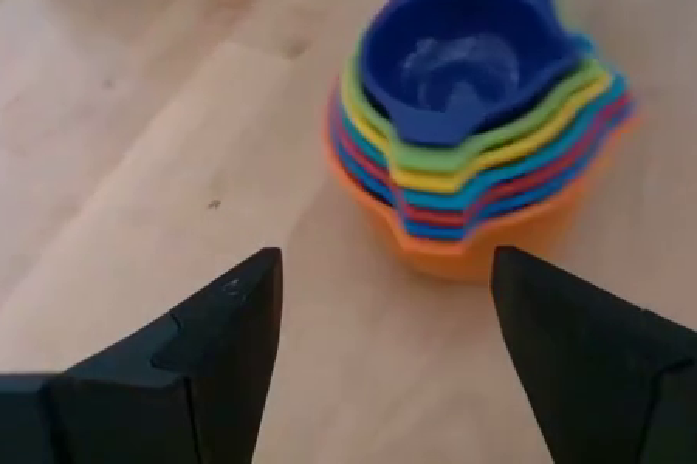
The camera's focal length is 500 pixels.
gripper has to go right for the dark blue measuring cup?
(1) Yes
(2) No
1
With 0.03 m more along my pointing direction, would I still be short of the dark blue measuring cup?
(1) No
(2) Yes
2
